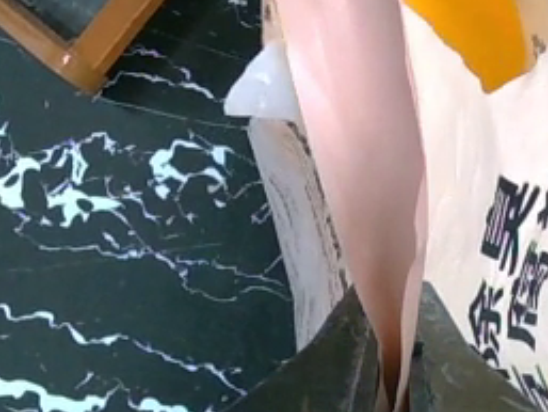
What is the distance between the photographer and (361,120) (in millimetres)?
121

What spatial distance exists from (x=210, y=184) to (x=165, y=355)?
8.6cm

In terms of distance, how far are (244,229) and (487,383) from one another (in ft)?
1.070

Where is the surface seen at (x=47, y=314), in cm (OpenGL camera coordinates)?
(-11.2, -5.4, -44.0)

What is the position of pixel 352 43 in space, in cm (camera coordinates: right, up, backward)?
(1.1, 2.3, -11.9)

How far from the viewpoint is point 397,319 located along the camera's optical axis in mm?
117

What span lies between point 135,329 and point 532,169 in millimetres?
278

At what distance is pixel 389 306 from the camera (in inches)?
4.77

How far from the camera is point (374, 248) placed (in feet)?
0.402

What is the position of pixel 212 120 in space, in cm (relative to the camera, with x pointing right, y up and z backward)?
(-3.0, 4.3, -42.7)

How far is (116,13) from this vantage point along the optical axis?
42.0 cm

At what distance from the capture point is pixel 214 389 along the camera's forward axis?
0.412m

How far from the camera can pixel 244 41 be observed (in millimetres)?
427

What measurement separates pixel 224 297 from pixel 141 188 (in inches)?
2.77

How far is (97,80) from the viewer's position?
421 mm

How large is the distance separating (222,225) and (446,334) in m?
0.313

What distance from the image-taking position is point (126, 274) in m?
0.431
